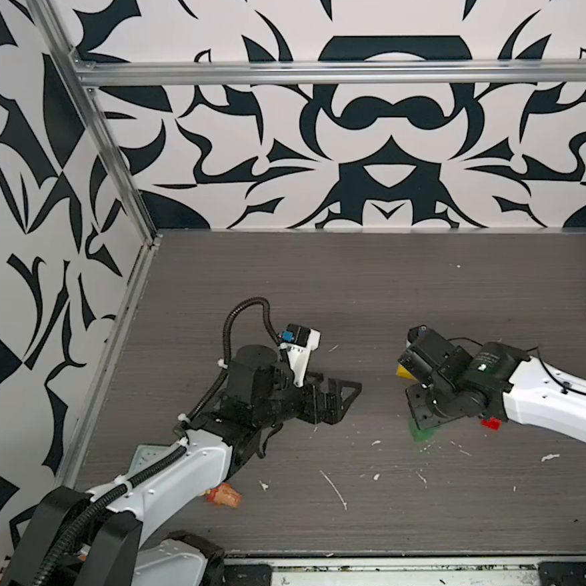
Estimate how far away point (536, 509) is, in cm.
84.3
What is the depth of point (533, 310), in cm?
108.6
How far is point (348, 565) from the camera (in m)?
0.787
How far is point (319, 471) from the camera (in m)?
0.873
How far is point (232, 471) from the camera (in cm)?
63.6
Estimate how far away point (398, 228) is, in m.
1.267
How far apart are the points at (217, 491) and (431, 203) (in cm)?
77.0
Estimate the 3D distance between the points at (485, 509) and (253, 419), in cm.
42.9
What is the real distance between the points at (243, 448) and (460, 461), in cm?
41.9
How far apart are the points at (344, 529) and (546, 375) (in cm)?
46.0
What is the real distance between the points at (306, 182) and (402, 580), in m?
0.814
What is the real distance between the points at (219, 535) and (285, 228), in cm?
70.4
